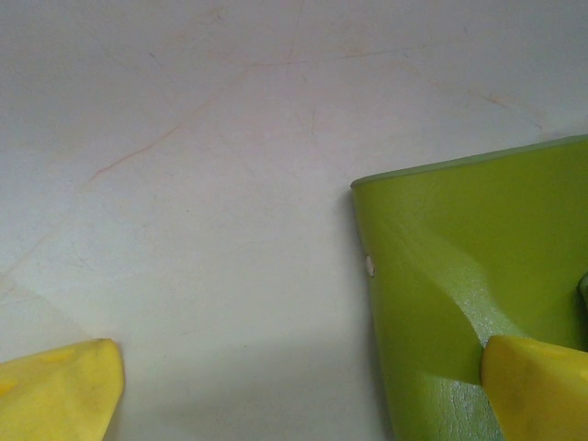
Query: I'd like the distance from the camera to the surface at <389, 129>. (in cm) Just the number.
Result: 10.3
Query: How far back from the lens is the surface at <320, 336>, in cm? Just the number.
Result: 10.1
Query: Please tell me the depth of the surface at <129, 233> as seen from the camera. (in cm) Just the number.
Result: 9.4
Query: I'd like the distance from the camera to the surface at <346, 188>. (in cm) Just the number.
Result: 10.2
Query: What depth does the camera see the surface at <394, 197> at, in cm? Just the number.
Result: 8.8
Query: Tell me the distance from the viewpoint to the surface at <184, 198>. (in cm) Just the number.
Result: 9.6
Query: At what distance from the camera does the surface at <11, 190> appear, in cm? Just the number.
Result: 9.0
